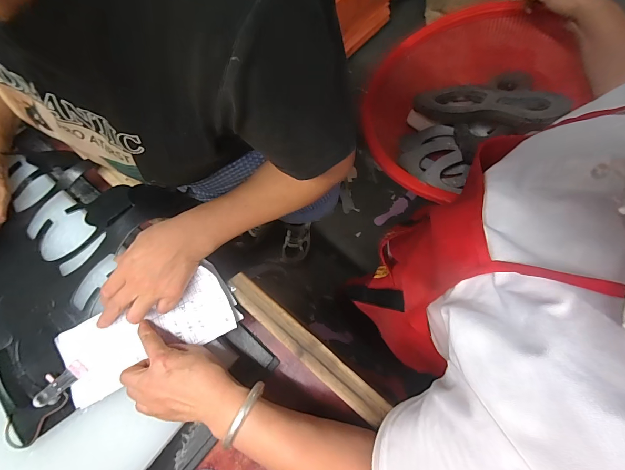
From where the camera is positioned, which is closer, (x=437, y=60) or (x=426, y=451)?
(x=426, y=451)

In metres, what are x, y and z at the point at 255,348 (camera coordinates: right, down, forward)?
(-0.074, 0.148, 0.412)

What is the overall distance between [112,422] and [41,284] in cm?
24.6

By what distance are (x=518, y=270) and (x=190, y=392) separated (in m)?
0.318

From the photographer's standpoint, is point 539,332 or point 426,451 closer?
point 539,332

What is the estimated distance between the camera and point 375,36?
5.227 ft

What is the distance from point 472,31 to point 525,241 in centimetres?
53.2

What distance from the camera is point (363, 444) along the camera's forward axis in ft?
1.037

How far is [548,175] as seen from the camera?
0.832ft

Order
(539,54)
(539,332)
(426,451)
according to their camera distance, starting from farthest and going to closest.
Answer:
(539,54)
(426,451)
(539,332)

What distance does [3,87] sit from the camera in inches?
11.74

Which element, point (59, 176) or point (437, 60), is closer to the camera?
point (59, 176)

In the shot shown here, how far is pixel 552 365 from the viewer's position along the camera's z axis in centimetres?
15.5

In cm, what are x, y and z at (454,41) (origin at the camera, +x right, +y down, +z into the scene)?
(26.7, -36.4, 59.4)

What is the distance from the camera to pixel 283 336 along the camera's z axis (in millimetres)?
396

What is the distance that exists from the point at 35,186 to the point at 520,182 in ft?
1.926

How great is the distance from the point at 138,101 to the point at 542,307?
31.1 centimetres

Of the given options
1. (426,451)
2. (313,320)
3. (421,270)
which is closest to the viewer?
(426,451)

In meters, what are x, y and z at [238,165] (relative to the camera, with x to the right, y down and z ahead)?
(-0.103, -0.097, 0.441)

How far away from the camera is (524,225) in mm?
240

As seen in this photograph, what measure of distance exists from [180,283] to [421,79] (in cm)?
59.2

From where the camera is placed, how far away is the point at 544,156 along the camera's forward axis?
0.908 ft

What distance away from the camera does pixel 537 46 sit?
57.4 centimetres
